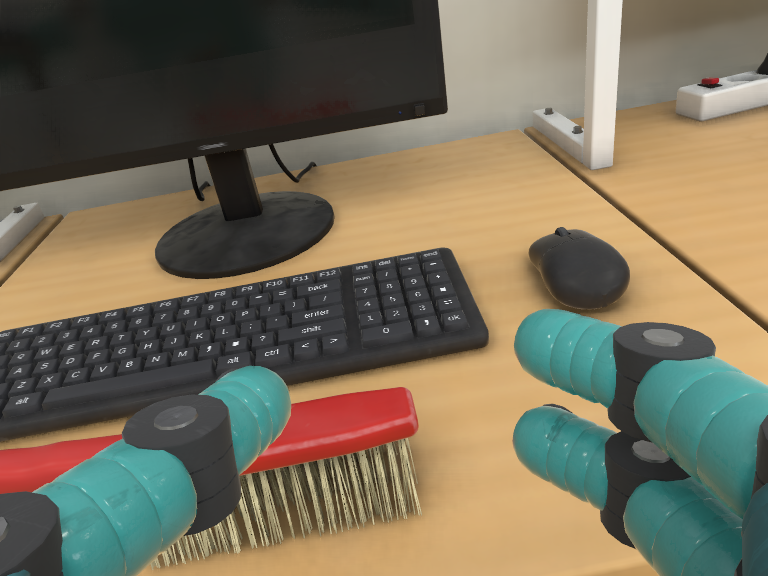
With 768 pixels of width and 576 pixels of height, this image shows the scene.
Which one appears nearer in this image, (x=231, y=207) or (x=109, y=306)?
(x=109, y=306)

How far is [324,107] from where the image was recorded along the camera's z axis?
57.3cm

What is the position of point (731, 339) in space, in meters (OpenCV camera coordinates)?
(0.238, 0.035, 0.390)

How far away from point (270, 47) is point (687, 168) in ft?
1.54

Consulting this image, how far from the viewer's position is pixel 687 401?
0.275 ft

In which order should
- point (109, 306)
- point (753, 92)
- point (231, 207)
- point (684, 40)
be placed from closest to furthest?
1. point (109, 306)
2. point (231, 207)
3. point (753, 92)
4. point (684, 40)

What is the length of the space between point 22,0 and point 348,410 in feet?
1.59

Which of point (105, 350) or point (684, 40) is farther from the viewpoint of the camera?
point (684, 40)

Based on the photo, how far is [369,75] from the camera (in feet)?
1.84

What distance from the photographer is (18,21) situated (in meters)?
0.51

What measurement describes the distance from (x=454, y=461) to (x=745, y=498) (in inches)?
10.74

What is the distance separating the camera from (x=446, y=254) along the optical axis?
1.681 ft

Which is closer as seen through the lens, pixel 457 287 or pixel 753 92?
pixel 457 287

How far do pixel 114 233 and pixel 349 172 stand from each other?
1.045 feet

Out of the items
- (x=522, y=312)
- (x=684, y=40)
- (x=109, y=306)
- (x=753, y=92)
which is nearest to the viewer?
(x=522, y=312)

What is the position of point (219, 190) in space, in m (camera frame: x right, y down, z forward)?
(-0.185, -0.110, 0.642)

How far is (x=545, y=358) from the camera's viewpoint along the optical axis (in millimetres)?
110

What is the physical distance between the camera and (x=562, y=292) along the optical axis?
435 millimetres

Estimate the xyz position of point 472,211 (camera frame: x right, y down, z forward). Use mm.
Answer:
(97, -84, 627)

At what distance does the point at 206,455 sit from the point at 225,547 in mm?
246

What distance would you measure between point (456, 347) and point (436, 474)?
0.11 metres

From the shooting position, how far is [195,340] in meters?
0.45

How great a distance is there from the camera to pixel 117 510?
0.277ft
